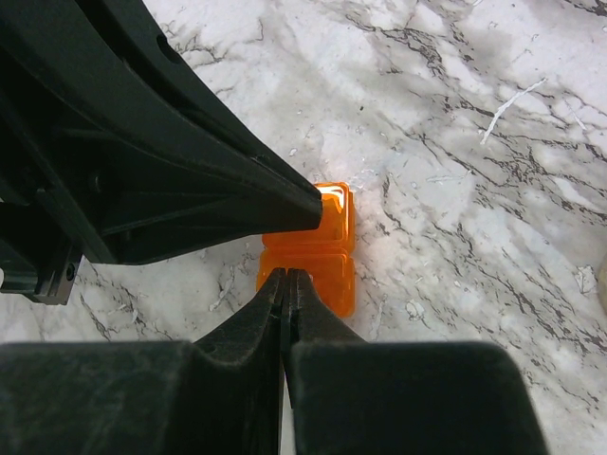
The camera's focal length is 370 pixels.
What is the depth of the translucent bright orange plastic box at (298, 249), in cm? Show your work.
True size ≈ 3.7 cm
Edge pixels: (266, 249), (353, 249)
Size in pixels = 353 − 266 = 87 px
Distance = focal length × true size ÷ size in pixels = 370 × 3.7 ÷ 87 = 15.7 cm
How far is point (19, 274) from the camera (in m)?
0.11
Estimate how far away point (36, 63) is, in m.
0.07
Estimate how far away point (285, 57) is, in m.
0.21
